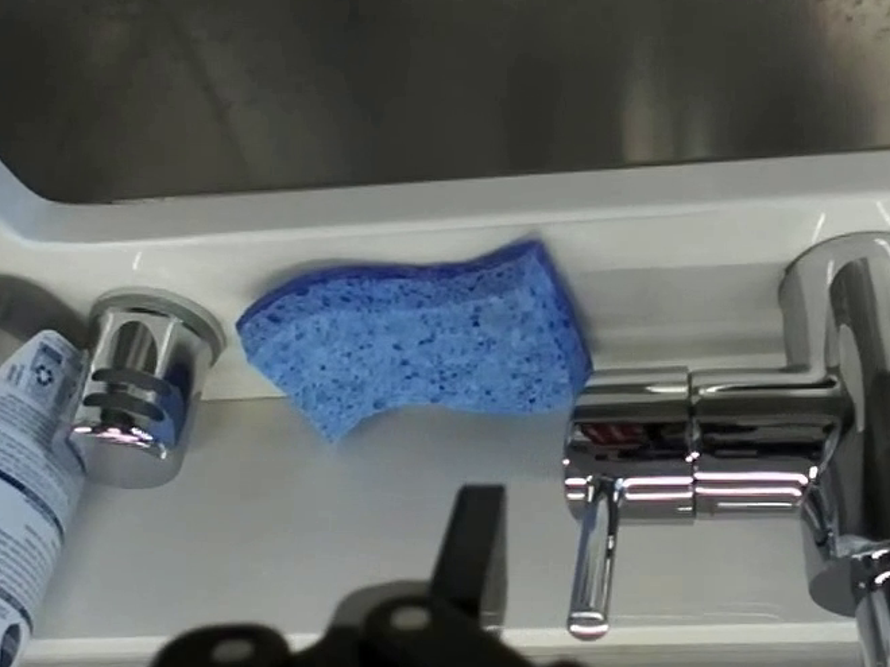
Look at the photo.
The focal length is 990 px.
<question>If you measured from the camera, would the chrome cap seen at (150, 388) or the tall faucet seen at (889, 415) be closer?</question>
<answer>The tall faucet is nearer the lens.</answer>
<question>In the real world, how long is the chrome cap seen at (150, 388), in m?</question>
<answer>I'd say 0.069 m.</answer>
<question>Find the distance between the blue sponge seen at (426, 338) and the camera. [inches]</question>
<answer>Estimated at 13.3 in.</answer>
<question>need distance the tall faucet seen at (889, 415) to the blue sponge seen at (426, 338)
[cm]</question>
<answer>About 15.3 cm apart.</answer>
